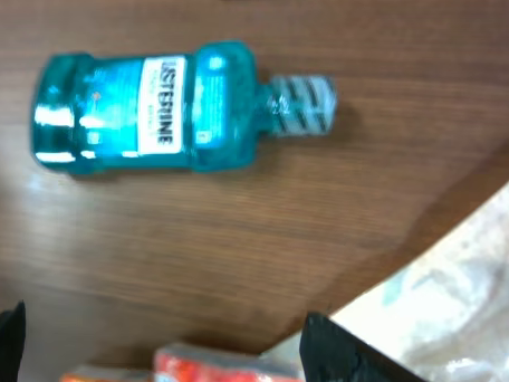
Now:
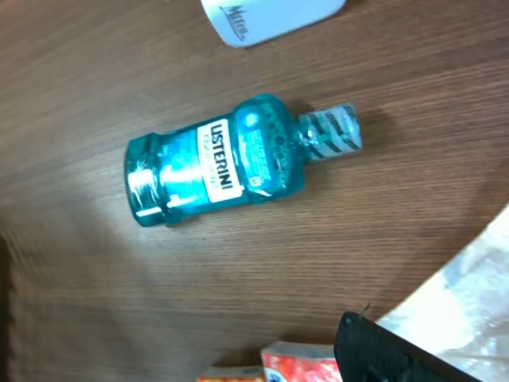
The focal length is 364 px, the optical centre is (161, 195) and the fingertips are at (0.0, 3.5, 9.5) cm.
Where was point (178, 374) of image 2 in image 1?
[36, 369]
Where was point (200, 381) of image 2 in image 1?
[65, 381]
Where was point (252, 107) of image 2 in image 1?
[221, 50]
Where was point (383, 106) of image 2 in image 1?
[352, 100]
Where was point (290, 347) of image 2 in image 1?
[193, 352]
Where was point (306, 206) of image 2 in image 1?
[246, 189]
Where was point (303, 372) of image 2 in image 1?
out of view
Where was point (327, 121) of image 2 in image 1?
[304, 87]
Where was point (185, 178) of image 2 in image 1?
[115, 114]
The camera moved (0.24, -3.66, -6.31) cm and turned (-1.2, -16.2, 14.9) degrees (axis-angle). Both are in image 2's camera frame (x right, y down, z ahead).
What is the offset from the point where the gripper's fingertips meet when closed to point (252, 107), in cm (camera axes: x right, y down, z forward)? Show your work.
In image 1: (221, 50)
Lens distortion: small
Without the rotation = (221, 50) rotated by (1.2, 16.2, -14.9) degrees = (289, 4)
Shift in y = 4 - 107 = -103 px
Pixels from centre = 4 - 195 = -191 px
Depth = (focal length · move down - pixels from centre · move ahead) / shift = (364 · (-3.66) - (-191) · (-6.31)) / (-103) = (-1332.24 - 1205.21) / (-103) = -2537.45 / (-103) = 24.6 cm
Right of the camera = (x - centre x) · depth / focal length = (252 - 161) · 24.6 / 364 = 6.1 cm
Down from the camera = (y - centre y) · depth / focal length = (107 - 195) · 24.6 / 364 = -5.9 cm
Offset = (right, down, depth) - fingertips = (6.1, -5.9, 24.6) - (0.0, 3.5, 9.5) = (6.1, -9.4, 15.1) cm
Would the fingertips close on that exact spot? no
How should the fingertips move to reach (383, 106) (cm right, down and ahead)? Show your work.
In image 1: (352, 100)
Lens distortion: small
Without the rotation = (352, 100) rotated by (1.2, 16.2, -14.9) degrees = (469, -1)
Shift in y = -1 - 106 = -107 px
Pixels from centre = -1 - 195 = -196 px
Depth = (focal length · move down - pixels from centre · move ahead) / shift = (364 · (-3.66) - (-196) · (-6.31)) / (-107) = (-1332.24 - 1236.76) / (-107) = -2569 / (-107) = 24.0 cm
Right of the camera ≈ 14.8 cm
Down from the camera ≈ -5.9 cm
Offset = (right, down, depth) - fingertips = (14.8, -5.9, 24.0) - (0.0, 3.5, 9.5) = (14.8, -9.4, 14.5) cm
Would the fingertips close on that exact spot? no
